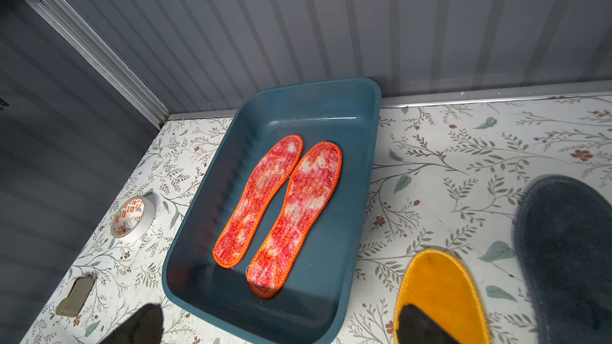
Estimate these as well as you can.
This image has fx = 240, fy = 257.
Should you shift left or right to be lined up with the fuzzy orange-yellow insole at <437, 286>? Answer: Right.
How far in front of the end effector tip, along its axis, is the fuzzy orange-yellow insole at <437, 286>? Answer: About 120 mm.
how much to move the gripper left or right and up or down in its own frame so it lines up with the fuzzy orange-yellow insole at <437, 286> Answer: 163 mm to the right / 119 mm down.
